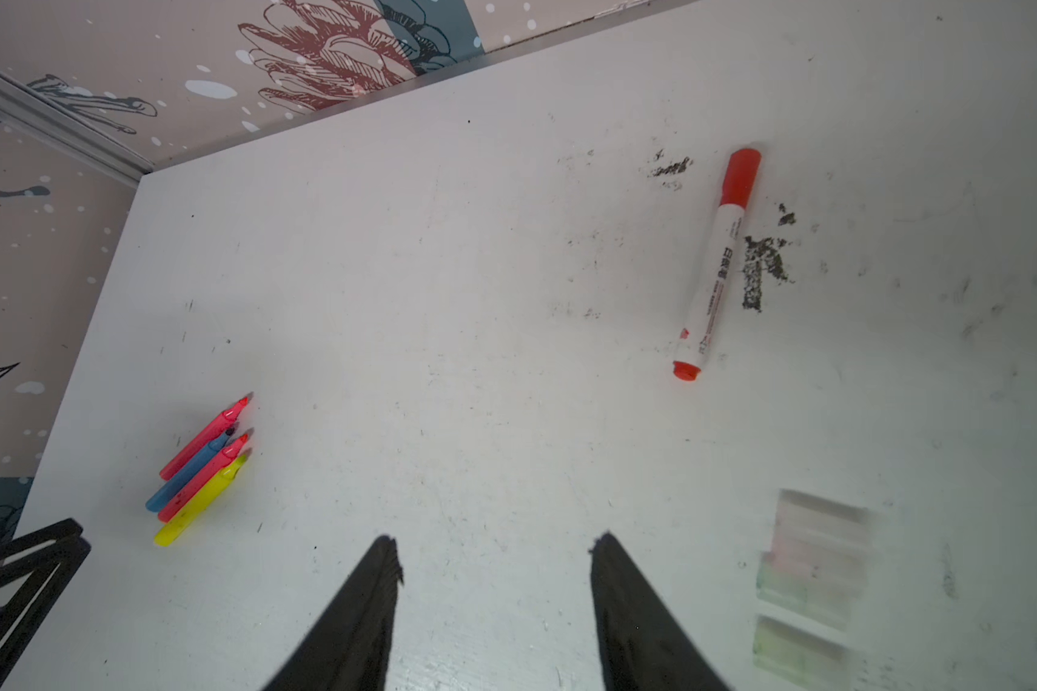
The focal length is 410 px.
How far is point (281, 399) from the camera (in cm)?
38.9
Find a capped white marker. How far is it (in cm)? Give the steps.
Location: (711, 279)
Opposite edges: (684, 381), (747, 147)
Span in the image = sqrt((747 - 684)**2 + (381 - 147)**2) = 242 px
Physical span ~ 14.8 cm
Distance = focal length * physical span / span in the image = 410 * 14.8 / 242 = 25.1 cm
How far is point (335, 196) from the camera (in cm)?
44.0
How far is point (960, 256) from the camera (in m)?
0.216
